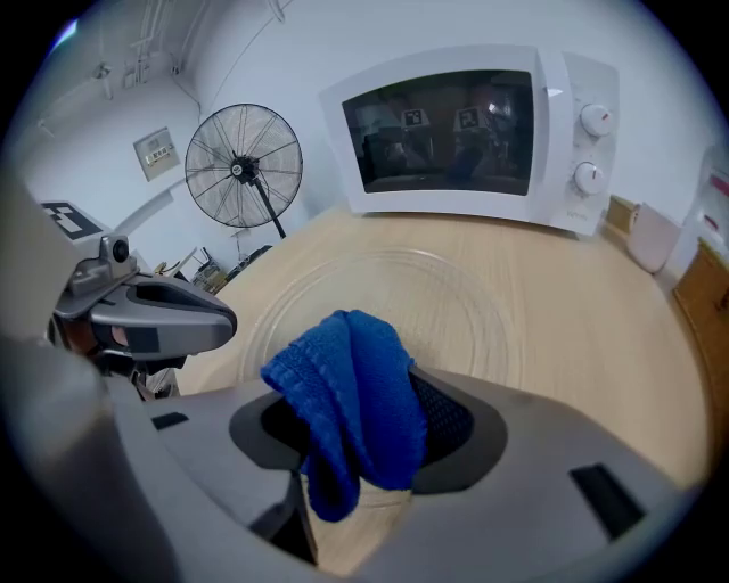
[request] Give the pixel coordinates of the cloth.
[reply] (349, 387)
[request] From where the camera sits, does the point at (484, 344) lie nearer than the point at (228, 162)? Yes or no?
[reply] Yes
[request] plate visible? Yes or no?
[reply] Yes
[request] Estimate how far from the lens the point at (281, 167) is. Reply in plain English.
[reply] Depth: 932 mm.
